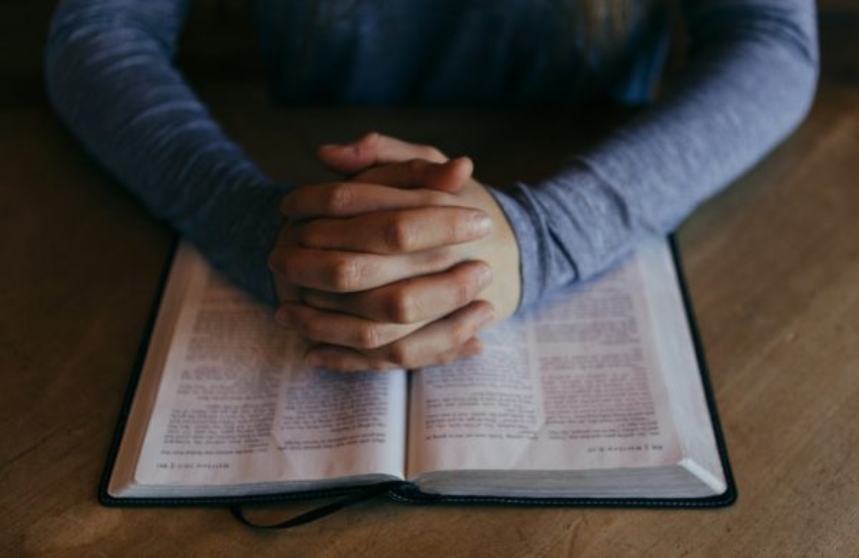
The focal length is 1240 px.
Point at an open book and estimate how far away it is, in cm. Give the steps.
Position in the image: (437, 421)
Opposite edges: (128, 412), (707, 399)
Span in pixels = √((707 − 128)² + (412 − 399)²) = 579 px
True span ≈ 26.8 cm
Distance = focal length × true span / span in pixels = 1240 × 26.8 / 579 = 57.4 cm
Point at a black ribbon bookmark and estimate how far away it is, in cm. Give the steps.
Position in the image: (317, 511)
Opposite edges: (242, 522), (401, 485)
Span in pixels = √((401 − 242)² + (522 − 485)²) = 163 px
True span ≈ 7.2 cm
Distance = focal length × true span / span in pixels = 1240 × 7.2 / 163 = 54.8 cm
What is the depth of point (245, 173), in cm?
64.7
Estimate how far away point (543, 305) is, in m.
0.625
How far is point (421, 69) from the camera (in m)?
0.797
